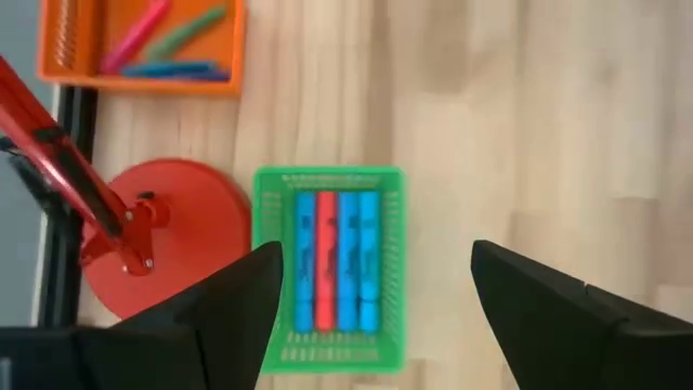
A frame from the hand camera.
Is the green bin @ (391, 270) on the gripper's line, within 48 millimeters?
No
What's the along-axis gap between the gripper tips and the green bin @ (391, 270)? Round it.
15 centimeters
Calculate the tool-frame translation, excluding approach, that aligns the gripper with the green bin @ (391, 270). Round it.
2 centimeters right; 9 centimeters down
